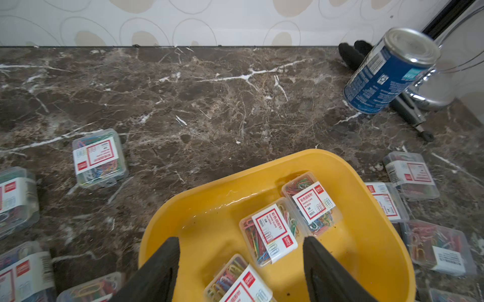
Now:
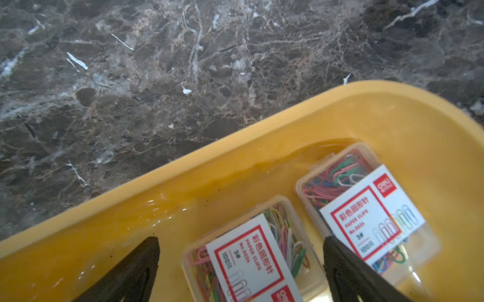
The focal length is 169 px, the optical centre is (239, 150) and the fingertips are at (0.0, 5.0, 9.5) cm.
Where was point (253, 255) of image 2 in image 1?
[273, 221]
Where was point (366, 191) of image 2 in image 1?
[311, 190]
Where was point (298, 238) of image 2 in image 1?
[292, 217]
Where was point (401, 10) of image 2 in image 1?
[341, 117]
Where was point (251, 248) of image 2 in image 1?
[271, 218]
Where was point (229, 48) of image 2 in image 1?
[259, 124]
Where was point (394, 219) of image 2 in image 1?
[323, 203]
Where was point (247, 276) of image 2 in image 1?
[270, 230]
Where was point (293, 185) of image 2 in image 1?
[281, 187]
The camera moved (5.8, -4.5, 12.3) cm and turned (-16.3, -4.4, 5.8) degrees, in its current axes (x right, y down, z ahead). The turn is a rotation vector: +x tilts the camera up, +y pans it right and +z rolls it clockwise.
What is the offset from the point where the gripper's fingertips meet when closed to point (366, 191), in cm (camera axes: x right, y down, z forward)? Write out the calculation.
Same point in image 1: (311, 190)
Lens distortion: small
Without the rotation = (311, 190) rotated by (16.3, 4.4, -5.8) degrees = (327, 134)
Shift in y = 134 - 191 = -57 px
Pixels from centre = 134 - 150 = -16 px
Depth = (focal length × move down - pixels from centre × move ahead) / shift = (169 × (-4.5) - (-16) × 12.3) / (-57) = (-760.5 - (-196.8)) / (-57) = -563.7 / (-57) = 9.9 cm
Right of the camera ≈ 7.4 cm
Down from the camera ≈ 2.2 cm
From the fingertips = (right, down, depth) - fingertips = (7.4, 2.2, 9.9) - (0.0, 5.0, 9.5) = (7.4, -2.8, 0.4) cm
Would the fingertips close on that exact spot? no
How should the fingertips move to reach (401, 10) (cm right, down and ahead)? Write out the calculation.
Same point in image 1: (341, 117)
Lens distortion: small, but non-square pixels can throw off triangulation
Estimated depth ≈ 16.0 cm
Right of the camera ≈ 15.3 cm
Down from the camera ≈ -12.5 cm
From the fingertips = (right, down, depth) - fingertips = (15.3, -12.5, 16.0) - (0.0, 5.0, 9.5) = (15.3, -17.5, 6.5) cm
Would the fingertips close on that exact spot? no
